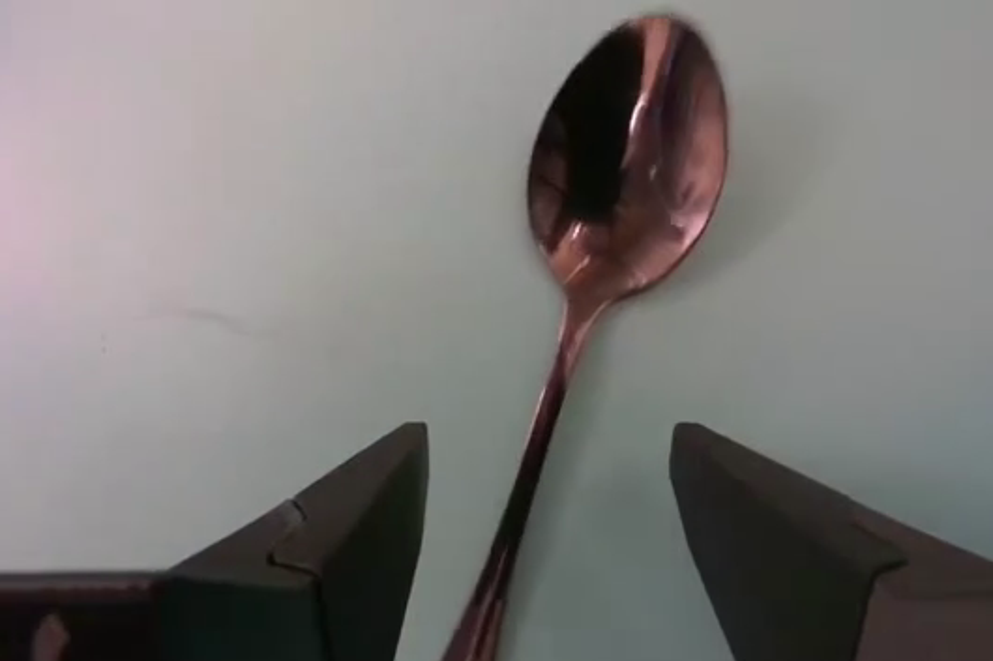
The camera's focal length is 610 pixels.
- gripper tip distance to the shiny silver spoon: 2.4 in.
